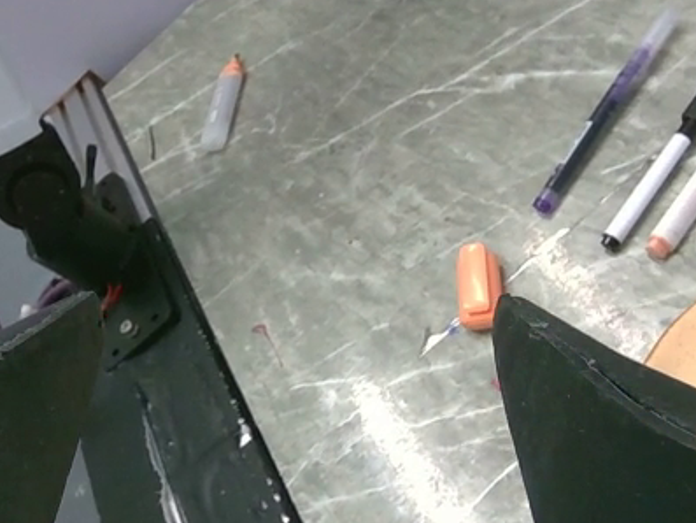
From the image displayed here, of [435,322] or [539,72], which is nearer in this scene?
[435,322]

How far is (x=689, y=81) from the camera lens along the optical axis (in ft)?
1.267

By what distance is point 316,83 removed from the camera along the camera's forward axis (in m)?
0.547

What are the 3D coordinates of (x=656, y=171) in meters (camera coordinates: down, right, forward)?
(-0.047, 0.160, 0.362)

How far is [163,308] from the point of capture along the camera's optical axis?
501 mm

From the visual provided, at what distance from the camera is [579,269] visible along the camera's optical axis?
1.209 feet

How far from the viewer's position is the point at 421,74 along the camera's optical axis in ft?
1.617

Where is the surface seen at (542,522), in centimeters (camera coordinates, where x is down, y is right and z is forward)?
(4.4, 3.3, 12.1)

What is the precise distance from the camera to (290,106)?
21.69 inches

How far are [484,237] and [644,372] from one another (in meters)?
0.310

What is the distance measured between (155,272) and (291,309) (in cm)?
13.5

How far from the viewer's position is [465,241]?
0.411 metres

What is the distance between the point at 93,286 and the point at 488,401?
0.326 meters

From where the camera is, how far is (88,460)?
47.4 cm

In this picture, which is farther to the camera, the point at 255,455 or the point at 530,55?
the point at 530,55

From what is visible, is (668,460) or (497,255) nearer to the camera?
(668,460)

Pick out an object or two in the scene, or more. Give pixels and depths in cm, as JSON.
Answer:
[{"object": "orange-red pen cap", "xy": [477, 285], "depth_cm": 37.3}]

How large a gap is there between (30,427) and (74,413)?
0.063 ft
